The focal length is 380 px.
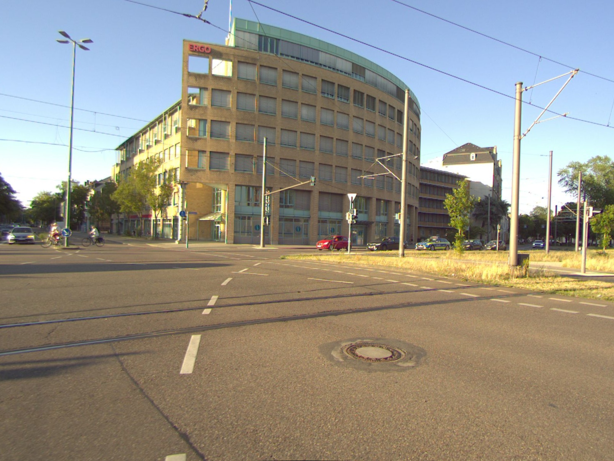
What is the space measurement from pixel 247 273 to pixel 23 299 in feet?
19.2

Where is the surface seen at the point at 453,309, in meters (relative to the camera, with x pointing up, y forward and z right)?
(-1.52, 7.60, 2.95)

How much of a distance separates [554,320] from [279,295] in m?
5.36

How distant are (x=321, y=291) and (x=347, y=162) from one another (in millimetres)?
44513

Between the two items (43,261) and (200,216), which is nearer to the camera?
(43,261)

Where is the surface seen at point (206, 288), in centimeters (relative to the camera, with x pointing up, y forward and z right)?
(-132, 890, -238)

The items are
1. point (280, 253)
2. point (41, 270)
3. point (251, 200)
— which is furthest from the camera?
point (251, 200)

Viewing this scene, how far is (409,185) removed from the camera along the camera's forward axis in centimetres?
6694

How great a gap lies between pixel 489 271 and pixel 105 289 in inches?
494

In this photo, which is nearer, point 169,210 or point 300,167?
point 300,167

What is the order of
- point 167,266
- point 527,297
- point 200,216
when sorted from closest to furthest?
1. point 527,297
2. point 167,266
3. point 200,216

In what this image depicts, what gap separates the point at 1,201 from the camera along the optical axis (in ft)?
261

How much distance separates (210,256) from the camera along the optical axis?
20.1 meters

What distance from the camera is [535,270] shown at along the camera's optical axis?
1480 centimetres

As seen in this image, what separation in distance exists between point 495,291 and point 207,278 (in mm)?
7856

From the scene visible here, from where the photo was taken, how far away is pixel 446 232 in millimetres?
75359

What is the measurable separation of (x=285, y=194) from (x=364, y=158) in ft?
45.5

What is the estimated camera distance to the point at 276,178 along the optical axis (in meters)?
46.6

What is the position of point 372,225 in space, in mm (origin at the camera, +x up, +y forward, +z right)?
(714, 55923, 9585)

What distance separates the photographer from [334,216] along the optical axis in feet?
170

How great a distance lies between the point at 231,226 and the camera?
45022mm

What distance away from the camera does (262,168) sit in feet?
136

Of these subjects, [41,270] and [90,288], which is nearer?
[90,288]
